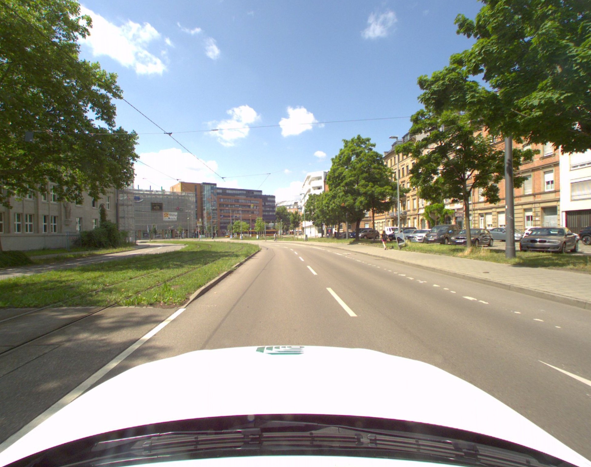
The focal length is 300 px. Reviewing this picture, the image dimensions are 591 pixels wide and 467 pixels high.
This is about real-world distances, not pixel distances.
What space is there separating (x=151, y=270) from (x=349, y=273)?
7.85m

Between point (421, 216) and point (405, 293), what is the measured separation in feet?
171

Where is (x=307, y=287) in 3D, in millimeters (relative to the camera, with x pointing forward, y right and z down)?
(8258, 311, 1485)

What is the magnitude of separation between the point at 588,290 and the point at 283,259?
1231 cm

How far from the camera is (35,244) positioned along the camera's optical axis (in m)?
29.1

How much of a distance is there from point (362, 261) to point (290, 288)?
9272 mm

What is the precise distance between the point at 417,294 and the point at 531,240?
12.9 m

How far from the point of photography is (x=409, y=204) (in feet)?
199

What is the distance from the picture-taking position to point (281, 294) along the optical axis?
725 centimetres

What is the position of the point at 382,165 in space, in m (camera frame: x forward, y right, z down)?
(31.03, 8.77, -6.82)

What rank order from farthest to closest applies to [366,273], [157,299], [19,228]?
[19,228] → [366,273] → [157,299]

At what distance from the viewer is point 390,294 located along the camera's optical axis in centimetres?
753

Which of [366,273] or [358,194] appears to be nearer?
[366,273]

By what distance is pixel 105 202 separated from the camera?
42.3 m

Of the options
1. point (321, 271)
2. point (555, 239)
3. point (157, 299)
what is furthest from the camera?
point (555, 239)

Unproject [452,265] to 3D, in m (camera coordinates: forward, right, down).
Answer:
(12.53, 6.33, 1.31)

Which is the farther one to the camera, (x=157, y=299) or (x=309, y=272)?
(x=309, y=272)

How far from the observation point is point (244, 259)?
14.9m

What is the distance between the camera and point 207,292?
746 centimetres

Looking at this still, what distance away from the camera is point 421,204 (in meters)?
55.6

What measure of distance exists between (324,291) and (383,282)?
2366 mm

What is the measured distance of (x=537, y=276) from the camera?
9.18 metres

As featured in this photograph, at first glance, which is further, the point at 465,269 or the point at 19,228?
the point at 19,228
